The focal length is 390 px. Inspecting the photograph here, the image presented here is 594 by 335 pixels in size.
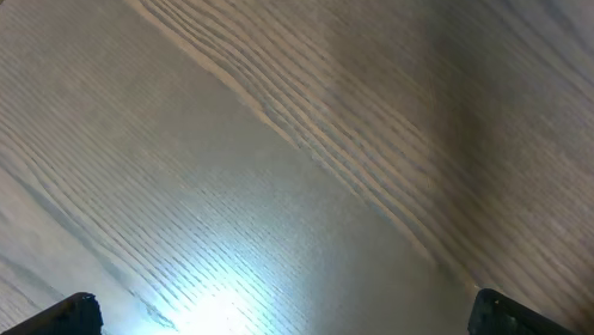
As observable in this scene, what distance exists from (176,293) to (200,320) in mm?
32

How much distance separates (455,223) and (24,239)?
0.391 m

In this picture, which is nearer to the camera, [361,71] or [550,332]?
[550,332]

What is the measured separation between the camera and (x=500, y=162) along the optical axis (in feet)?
1.119

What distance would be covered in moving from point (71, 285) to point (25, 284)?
0.044 m

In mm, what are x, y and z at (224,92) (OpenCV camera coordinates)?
(-66, -67, 345)

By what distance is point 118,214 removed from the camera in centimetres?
34.4

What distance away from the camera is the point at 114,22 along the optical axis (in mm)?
348

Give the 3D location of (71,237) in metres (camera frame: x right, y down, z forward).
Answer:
(-0.208, 0.064, 0.344)

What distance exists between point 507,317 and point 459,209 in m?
0.279

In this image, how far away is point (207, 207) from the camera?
0.343 m

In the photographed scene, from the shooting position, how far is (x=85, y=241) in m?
0.344

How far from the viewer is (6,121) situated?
347mm

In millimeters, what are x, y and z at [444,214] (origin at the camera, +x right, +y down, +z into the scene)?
(126, 41, 340)

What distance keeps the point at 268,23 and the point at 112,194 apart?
0.684 feet

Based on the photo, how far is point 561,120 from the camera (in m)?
0.342

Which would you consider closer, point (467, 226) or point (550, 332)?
point (550, 332)

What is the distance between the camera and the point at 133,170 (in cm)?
34.5

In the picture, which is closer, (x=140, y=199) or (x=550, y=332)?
(x=550, y=332)

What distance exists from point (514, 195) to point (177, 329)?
31.8 centimetres

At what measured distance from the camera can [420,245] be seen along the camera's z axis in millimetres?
340
